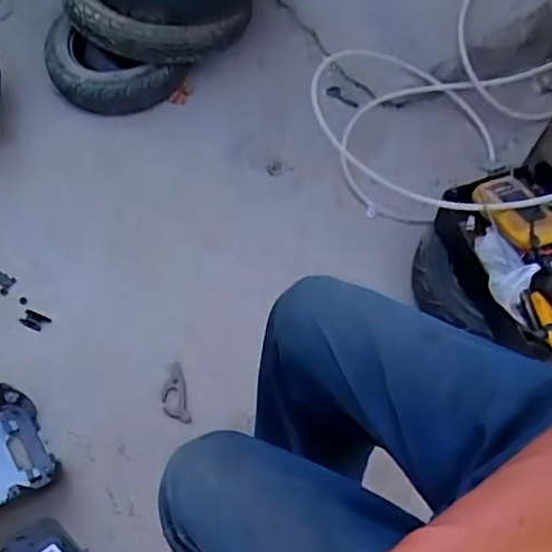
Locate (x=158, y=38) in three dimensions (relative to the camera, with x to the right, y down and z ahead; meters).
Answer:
(-0.232, -0.445, 1.324)

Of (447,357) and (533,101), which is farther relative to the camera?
(533,101)

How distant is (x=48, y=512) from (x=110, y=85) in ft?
2.790

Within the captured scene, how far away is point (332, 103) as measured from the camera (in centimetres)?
146.0

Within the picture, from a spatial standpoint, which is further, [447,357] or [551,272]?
[551,272]

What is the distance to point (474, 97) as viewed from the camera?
4.822 feet

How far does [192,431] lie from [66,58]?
2.645 feet

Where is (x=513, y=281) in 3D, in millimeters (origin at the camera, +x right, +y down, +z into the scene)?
(358, 15, 1026)

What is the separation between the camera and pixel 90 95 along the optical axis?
1377 millimetres

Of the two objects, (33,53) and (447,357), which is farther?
(33,53)

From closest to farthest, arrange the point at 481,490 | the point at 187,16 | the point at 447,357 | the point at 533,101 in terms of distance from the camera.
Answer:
the point at 481,490 < the point at 447,357 < the point at 187,16 < the point at 533,101

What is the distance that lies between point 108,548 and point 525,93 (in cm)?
125.1

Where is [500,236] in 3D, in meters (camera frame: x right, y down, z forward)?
(0.359, -0.055, 1.096)

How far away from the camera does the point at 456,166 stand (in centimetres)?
144.8

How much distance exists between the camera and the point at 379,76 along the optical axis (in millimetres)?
1430

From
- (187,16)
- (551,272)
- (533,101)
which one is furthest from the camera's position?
(533,101)

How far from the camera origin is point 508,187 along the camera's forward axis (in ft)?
3.859

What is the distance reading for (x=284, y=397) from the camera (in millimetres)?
737

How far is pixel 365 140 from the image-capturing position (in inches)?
56.32

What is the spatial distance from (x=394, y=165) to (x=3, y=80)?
82.2cm

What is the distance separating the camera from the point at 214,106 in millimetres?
1463

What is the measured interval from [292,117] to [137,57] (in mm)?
366

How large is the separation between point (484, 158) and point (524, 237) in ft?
1.455
